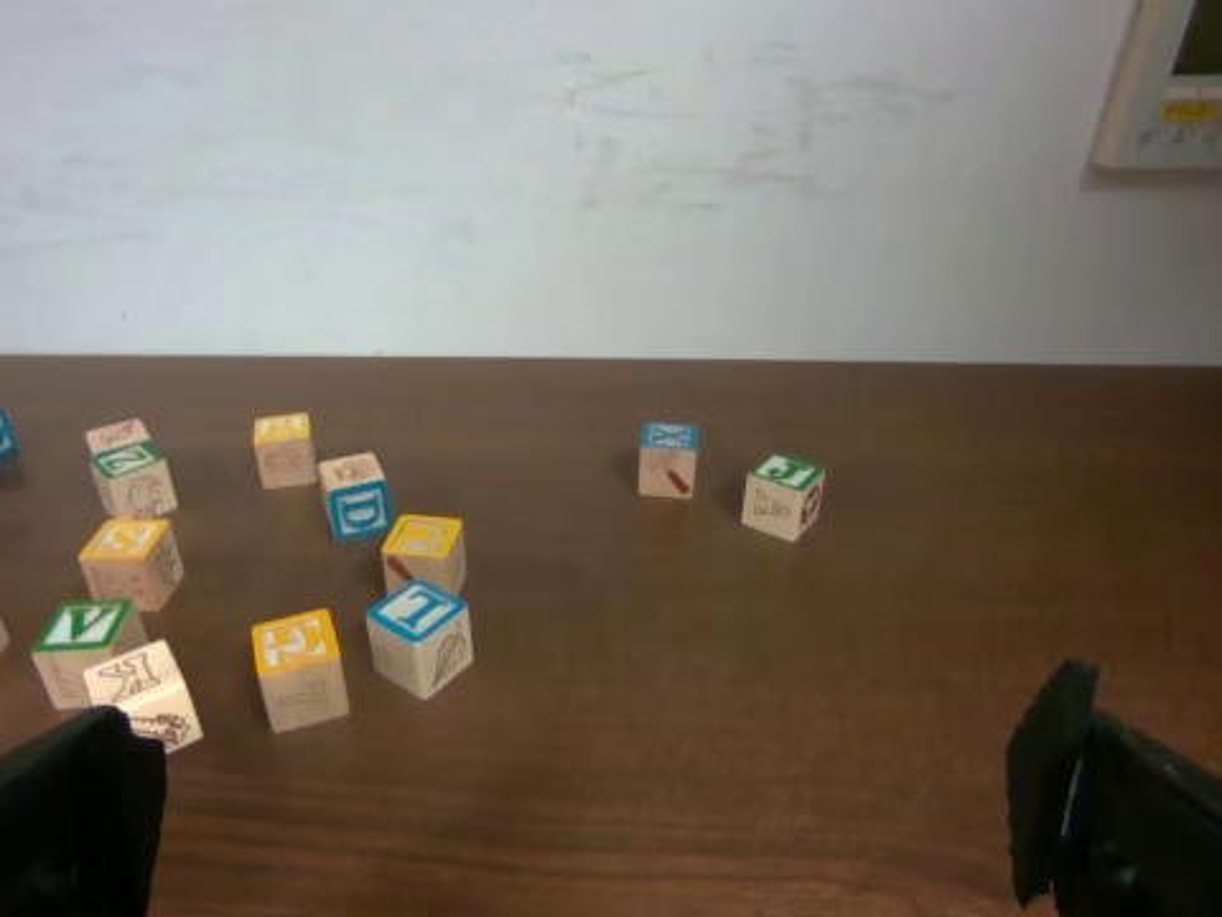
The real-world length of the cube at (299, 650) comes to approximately 0.041 m.
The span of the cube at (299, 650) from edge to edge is 0.029 m.
